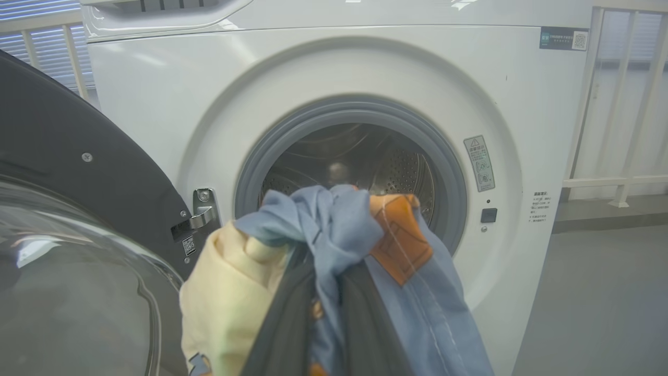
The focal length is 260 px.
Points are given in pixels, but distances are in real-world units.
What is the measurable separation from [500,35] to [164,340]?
0.48 meters

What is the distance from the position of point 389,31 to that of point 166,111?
0.888 ft

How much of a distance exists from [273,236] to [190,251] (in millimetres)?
267

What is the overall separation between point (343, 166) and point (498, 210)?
38.2 cm

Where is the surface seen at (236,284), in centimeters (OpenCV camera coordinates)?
(-3.4, 3.6, 9.0)

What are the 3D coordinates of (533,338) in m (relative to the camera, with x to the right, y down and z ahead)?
(0.538, 0.419, 0.662)

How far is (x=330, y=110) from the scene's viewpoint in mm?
320

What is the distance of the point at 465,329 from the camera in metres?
0.09

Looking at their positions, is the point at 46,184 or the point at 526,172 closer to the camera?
the point at 46,184

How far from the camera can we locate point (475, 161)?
0.35 m

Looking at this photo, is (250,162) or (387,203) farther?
(250,162)

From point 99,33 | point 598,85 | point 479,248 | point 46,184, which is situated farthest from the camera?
point 598,85

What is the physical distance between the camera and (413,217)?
0.300ft

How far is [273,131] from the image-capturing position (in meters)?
0.33

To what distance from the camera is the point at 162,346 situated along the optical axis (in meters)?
0.25

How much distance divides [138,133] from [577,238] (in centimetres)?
164.5

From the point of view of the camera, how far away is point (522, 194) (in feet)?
1.15

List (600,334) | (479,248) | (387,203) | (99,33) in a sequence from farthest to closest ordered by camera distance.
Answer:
(600,334) → (479,248) → (99,33) → (387,203)

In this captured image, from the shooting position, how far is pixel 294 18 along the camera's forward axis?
27.6 centimetres

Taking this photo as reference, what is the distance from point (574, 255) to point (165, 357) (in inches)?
55.92

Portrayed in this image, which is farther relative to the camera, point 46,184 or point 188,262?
point 188,262

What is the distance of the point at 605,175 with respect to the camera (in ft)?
3.93

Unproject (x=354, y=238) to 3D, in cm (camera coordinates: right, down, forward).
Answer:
(0.7, 1.7, 7.9)
